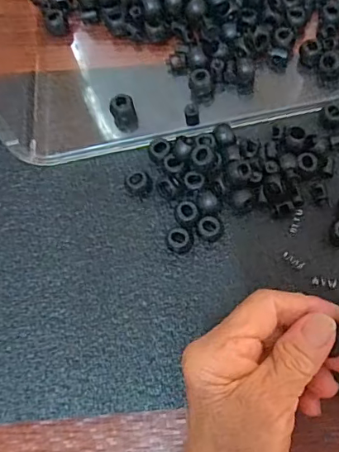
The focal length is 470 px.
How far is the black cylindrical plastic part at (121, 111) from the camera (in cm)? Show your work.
Opposite edges: (118, 94), (129, 132)
Physical size ~ 2.8 cm
Size in pixels = sqrt((129 - 118)**2 + (132 - 94)**2) = 40 px
Distance from the camera = focal length * physical size / size in pixels = 470 * 2.8 / 40 = 32.9 cm
